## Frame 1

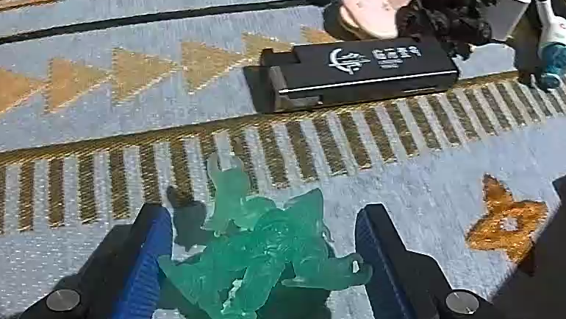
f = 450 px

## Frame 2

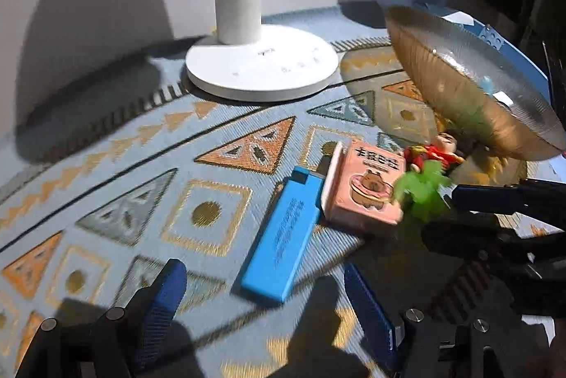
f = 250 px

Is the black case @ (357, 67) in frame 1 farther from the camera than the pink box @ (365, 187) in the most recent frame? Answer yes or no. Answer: Yes
